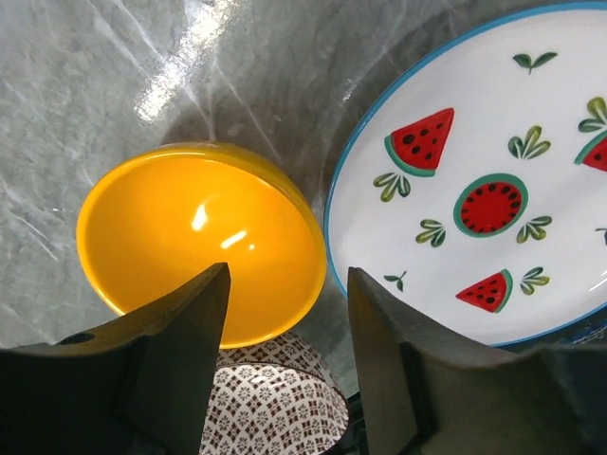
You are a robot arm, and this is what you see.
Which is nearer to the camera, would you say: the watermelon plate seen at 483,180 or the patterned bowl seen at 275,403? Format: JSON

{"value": "watermelon plate"}

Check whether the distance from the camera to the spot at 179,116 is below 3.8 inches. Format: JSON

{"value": false}

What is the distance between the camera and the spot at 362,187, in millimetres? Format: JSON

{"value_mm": 201}

